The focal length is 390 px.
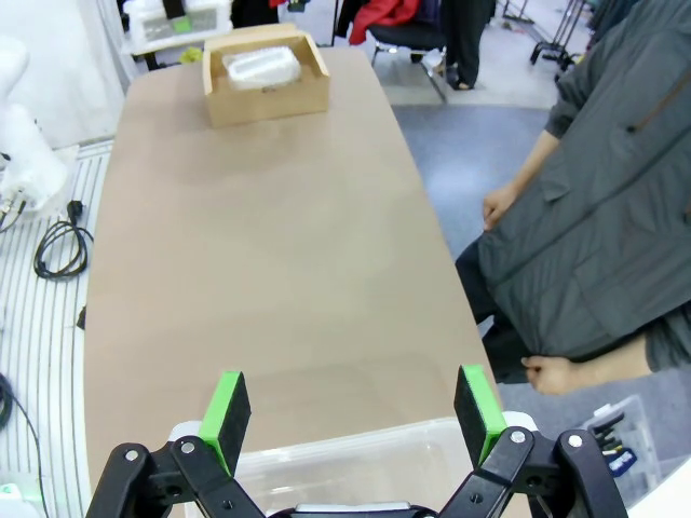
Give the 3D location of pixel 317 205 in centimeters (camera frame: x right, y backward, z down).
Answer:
(-4.7, -65.4, -10.2)

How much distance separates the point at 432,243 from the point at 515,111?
7.093ft

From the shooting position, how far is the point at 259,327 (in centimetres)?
54.3

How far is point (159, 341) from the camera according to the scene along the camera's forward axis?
0.517 m

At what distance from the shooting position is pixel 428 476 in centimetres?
45.8

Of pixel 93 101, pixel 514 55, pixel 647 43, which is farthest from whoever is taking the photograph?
pixel 514 55

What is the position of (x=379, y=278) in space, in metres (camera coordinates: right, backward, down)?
(0.050, -0.596, 0.019)

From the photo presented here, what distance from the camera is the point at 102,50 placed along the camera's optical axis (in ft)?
4.862

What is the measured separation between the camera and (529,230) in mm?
614

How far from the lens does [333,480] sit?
450mm

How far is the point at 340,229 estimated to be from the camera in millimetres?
635

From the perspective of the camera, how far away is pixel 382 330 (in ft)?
1.824

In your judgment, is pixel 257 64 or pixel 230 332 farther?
pixel 257 64

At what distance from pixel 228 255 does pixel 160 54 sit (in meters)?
2.524

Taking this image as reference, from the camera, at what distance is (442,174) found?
6.321 feet

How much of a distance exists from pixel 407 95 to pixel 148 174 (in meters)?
1.929

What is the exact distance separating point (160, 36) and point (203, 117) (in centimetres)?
29.3

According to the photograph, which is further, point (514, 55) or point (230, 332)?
point (514, 55)

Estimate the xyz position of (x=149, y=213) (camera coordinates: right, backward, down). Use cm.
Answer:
(-34.1, -62.2, -9.2)

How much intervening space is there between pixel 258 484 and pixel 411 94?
7.507ft

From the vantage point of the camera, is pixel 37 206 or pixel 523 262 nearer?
pixel 523 262

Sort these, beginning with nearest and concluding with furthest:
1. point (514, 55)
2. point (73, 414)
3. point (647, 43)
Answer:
1. point (647, 43)
2. point (73, 414)
3. point (514, 55)

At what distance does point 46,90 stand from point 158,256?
169.3 centimetres
